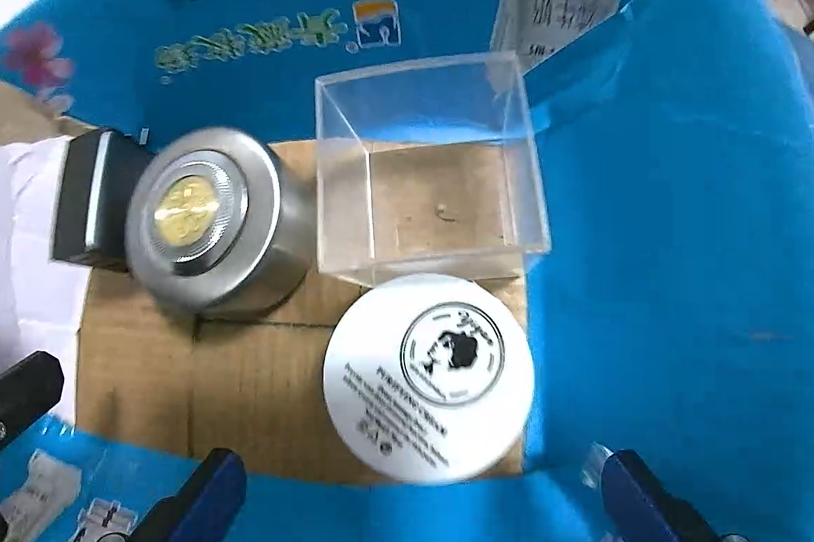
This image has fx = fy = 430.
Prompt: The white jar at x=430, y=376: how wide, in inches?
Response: 3.0

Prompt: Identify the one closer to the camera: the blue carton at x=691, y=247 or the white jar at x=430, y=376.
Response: blue carton

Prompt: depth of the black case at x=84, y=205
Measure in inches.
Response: 5.5

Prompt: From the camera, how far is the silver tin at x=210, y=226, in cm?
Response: 13.8

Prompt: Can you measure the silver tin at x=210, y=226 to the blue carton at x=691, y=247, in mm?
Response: 154

